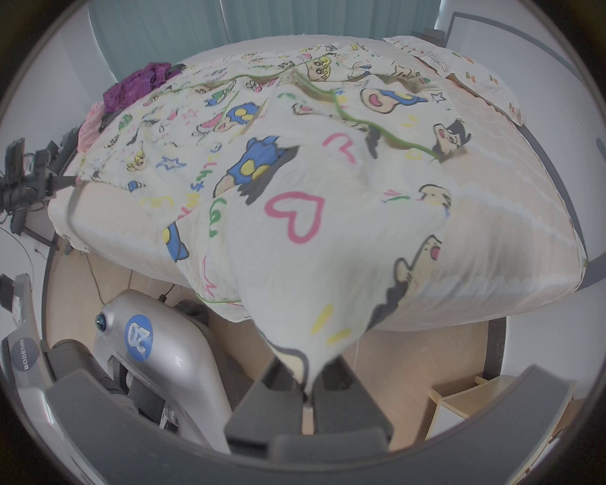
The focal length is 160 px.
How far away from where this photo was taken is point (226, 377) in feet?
0.795

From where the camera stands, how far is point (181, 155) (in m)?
0.108

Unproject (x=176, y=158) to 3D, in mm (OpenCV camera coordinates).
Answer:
(-107, -71, 107)

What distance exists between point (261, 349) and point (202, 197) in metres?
0.477

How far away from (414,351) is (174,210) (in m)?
0.649

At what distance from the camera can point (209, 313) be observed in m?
0.461

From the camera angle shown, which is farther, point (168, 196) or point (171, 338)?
point (171, 338)

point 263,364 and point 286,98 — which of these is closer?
point 286,98

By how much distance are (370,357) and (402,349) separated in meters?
0.106

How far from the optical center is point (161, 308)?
0.260m

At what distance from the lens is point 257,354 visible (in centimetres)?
41.4

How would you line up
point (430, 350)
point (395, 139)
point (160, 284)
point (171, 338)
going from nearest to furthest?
point (395, 139), point (171, 338), point (430, 350), point (160, 284)

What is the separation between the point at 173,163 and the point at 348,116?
0.473 feet

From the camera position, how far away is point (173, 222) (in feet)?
0.319

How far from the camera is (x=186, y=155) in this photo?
0.107 metres

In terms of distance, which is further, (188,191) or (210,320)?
(210,320)

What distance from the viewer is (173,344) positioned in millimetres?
218

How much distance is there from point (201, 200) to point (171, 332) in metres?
0.295

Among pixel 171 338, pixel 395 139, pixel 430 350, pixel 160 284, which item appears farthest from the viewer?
pixel 160 284

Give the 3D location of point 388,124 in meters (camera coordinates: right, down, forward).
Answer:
(0.063, -0.085, 0.094)

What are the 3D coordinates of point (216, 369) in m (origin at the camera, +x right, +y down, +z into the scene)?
(-0.159, 0.233, 0.232)

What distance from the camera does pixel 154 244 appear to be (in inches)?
3.96

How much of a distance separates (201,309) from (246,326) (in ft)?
0.481
